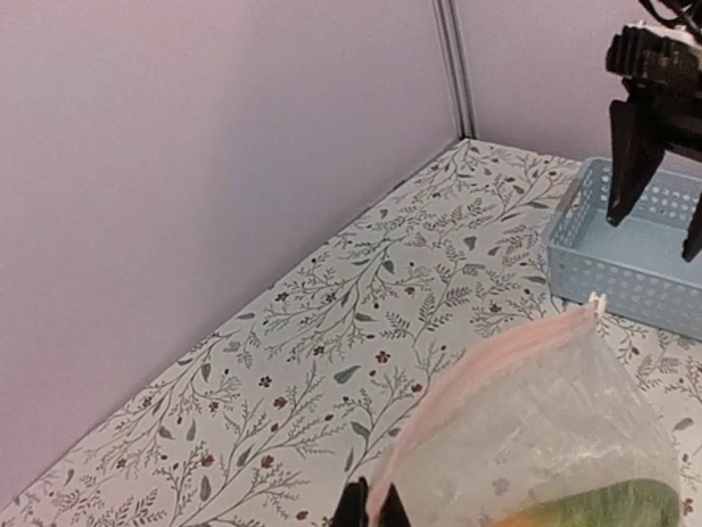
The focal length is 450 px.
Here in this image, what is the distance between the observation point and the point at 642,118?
0.770 ft

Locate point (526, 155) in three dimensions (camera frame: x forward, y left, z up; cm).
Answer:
(75.3, -31.2, 19.3)

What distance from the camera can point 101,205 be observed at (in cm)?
46.5

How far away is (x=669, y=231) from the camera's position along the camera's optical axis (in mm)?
510

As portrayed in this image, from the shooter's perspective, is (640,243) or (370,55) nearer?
(640,243)

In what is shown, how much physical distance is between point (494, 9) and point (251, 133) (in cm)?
48.5

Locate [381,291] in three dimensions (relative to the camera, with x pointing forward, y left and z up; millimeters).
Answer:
(584, -39, -36)

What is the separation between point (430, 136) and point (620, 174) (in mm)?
611

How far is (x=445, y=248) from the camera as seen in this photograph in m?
0.617

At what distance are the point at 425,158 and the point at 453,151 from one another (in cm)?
5.5

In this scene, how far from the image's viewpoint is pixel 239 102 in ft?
1.796

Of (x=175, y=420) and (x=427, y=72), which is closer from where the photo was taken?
(x=175, y=420)

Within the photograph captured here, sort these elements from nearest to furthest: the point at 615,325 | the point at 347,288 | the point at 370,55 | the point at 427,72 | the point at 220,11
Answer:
the point at 615,325
the point at 220,11
the point at 347,288
the point at 370,55
the point at 427,72

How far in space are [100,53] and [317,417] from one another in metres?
0.461

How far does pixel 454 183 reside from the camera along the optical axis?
73.7 cm

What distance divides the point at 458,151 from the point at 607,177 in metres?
0.324

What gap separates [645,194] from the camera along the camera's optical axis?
20.39 inches

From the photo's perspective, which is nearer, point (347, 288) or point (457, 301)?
point (457, 301)

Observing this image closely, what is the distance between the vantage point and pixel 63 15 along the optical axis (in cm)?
36.3

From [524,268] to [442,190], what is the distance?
0.238 metres

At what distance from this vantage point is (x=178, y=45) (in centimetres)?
46.6

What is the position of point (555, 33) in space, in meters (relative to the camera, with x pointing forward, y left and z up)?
(0.633, -0.335, 0.383)

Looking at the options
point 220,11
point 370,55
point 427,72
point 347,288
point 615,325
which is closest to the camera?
point 615,325
